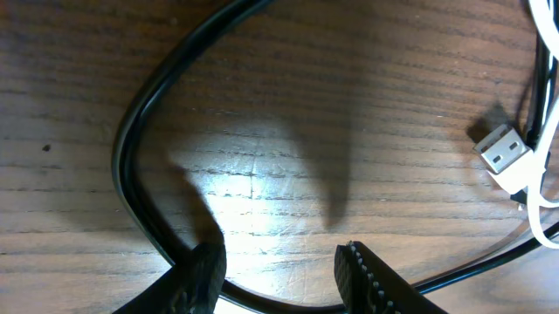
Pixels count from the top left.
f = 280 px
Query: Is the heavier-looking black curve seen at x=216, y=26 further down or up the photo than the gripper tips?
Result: The heavier-looking black curve seen at x=216, y=26 is further up in the photo.
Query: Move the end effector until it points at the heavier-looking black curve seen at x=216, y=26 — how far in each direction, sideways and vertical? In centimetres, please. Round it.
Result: Shift 1 cm left and 7 cm up.
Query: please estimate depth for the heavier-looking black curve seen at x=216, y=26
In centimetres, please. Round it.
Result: Depth: 6 cm.
